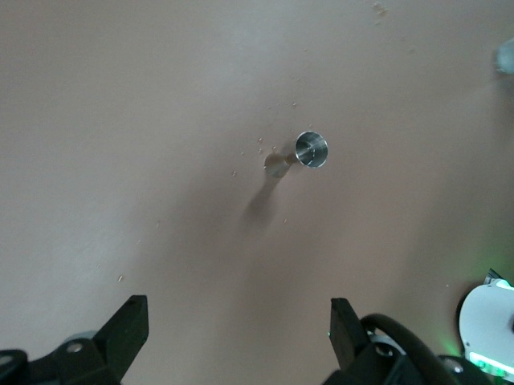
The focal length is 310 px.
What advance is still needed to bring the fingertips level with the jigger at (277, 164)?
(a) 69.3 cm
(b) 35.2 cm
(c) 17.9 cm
b
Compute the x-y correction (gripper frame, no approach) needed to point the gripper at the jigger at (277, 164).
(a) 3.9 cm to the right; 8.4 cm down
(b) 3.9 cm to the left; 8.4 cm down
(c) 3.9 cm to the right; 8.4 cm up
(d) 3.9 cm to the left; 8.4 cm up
c
